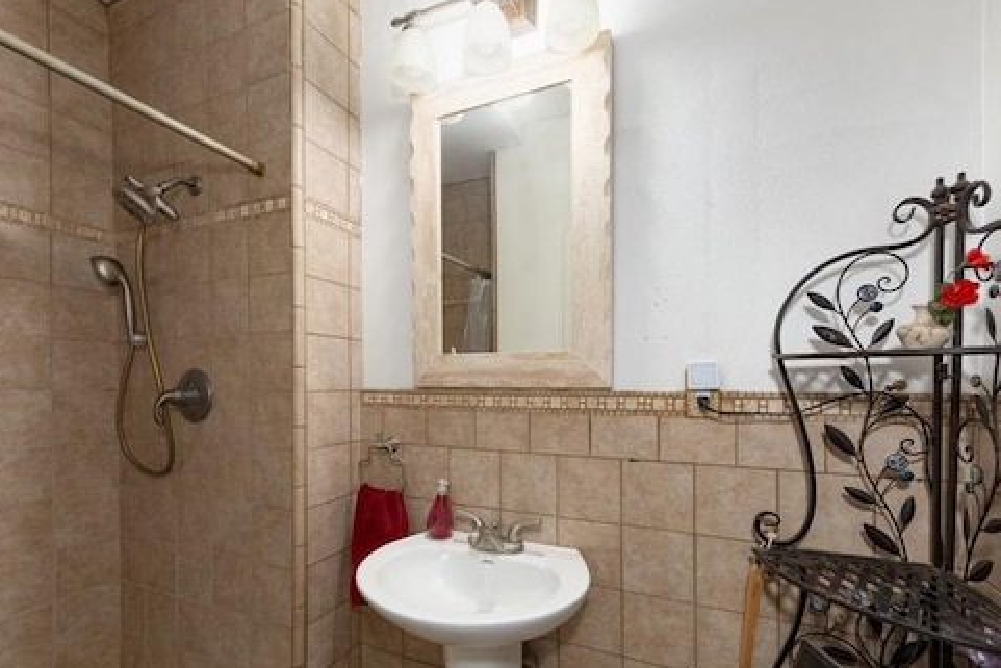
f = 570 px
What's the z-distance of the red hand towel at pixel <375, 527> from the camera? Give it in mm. Somewhere near 1389mm.
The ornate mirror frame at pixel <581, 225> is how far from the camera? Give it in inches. Maybe 49.0in.
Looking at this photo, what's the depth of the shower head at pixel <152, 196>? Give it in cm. The camera is 142.2cm from the shower head at pixel <152, 196>.
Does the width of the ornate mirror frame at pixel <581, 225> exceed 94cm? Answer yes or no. no
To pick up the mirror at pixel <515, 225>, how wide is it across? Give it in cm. roughly 45.5cm
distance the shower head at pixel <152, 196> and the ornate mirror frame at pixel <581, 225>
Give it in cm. ~106.3cm
